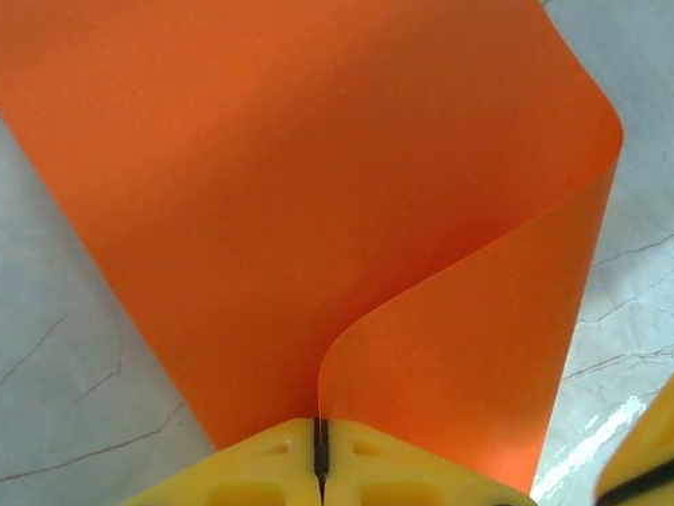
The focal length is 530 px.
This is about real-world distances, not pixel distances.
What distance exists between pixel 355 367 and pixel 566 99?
0.070 metres

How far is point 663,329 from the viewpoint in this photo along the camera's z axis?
12.6 centimetres

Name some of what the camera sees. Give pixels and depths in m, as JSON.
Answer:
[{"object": "paper", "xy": [286, 154], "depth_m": 0.089}]

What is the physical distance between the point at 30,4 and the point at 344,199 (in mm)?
56

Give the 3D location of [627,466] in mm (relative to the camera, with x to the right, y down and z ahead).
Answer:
(36, 26, 66)

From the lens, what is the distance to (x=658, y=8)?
119 mm

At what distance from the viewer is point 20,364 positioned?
7.7cm

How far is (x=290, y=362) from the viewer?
0.092m

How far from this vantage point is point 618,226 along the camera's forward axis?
0.119 metres

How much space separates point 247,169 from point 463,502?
58 mm

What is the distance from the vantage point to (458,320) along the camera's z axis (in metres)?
0.103

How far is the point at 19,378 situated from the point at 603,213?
11.6 centimetres

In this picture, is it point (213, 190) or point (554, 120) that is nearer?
point (213, 190)

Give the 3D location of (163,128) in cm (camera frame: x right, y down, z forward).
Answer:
(-2.7, -1.9, 8.1)

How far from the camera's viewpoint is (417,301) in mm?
100

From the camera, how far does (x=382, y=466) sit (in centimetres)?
7.3

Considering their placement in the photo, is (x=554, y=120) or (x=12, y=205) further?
(x=554, y=120)
